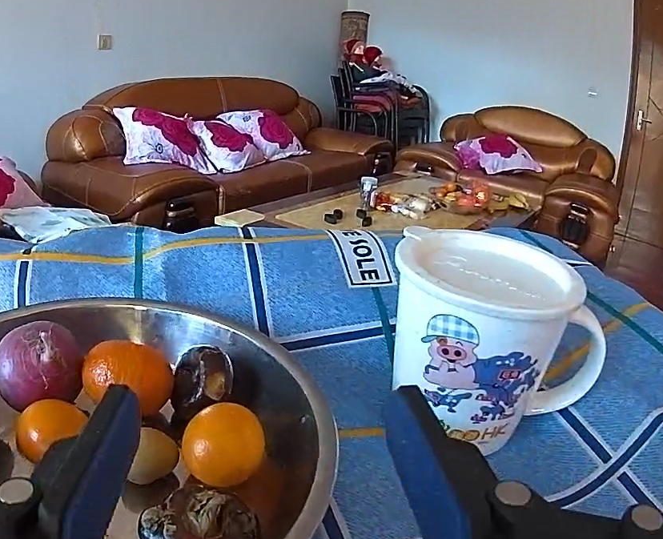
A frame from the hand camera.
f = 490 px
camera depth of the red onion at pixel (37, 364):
20.6 cm.
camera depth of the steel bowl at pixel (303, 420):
21.9 cm.
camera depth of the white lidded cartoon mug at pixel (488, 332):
20.4 cm.
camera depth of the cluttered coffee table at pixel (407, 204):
185.6 cm.
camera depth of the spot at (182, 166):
219.3 cm.
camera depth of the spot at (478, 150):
320.3 cm.
